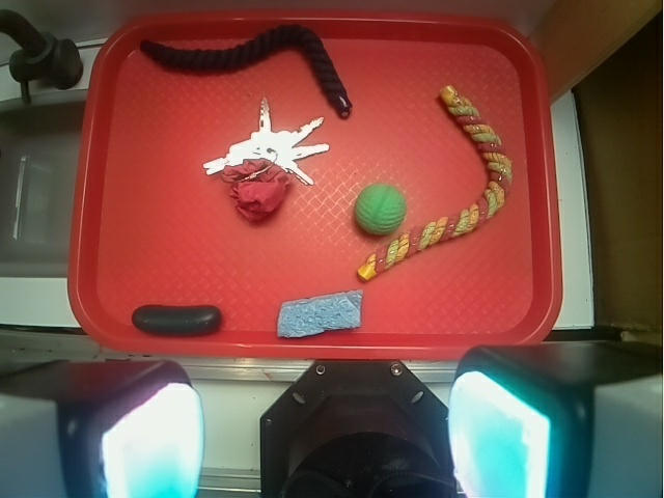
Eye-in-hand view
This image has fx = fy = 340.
### Quick one: depth of the spot at (560,59) in mm? Return JSON.
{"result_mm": 270}

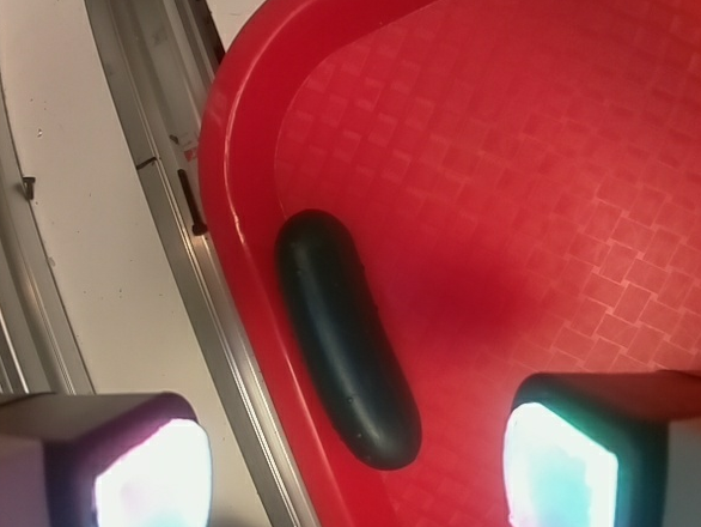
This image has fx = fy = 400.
### Quick one: depth of the spot at (480,361) in mm? Return JSON.
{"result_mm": 115}

